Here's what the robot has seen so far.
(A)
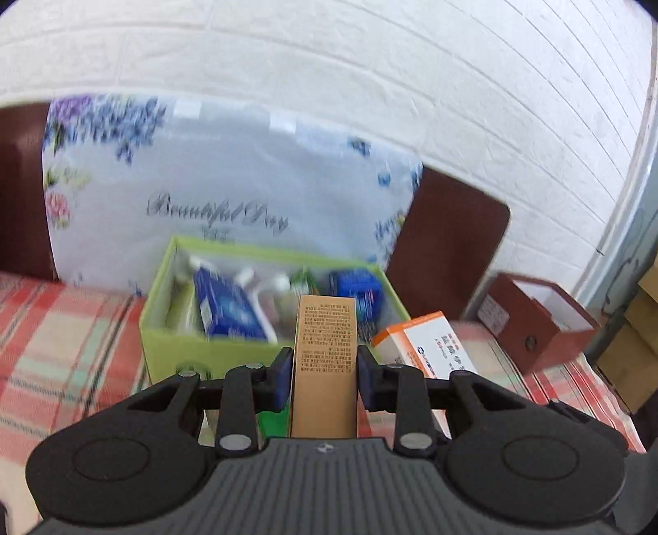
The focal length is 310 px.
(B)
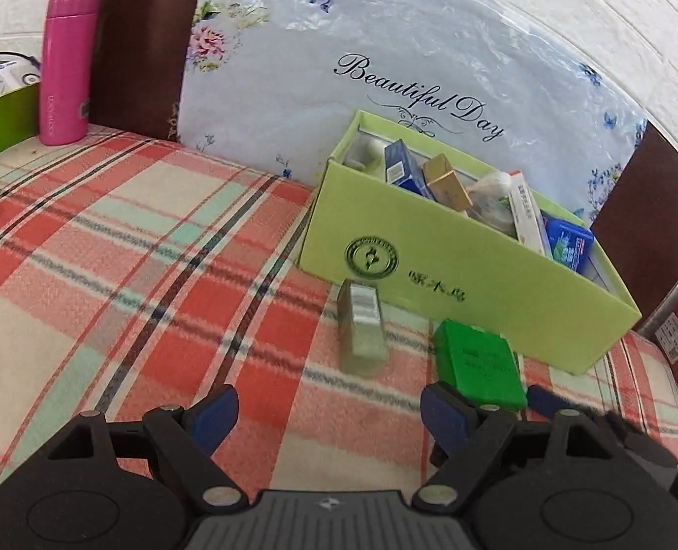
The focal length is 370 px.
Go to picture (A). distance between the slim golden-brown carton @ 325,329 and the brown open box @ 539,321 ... 45.9 cm
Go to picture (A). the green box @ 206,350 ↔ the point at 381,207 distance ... 27.0 cm
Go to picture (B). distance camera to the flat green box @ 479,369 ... 22.1 cm
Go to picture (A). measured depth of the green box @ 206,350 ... 23.8 cm
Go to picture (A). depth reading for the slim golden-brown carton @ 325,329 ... 14.5 cm
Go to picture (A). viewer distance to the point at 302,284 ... 38.9 cm
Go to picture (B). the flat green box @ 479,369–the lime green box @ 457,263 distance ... 7.1 cm
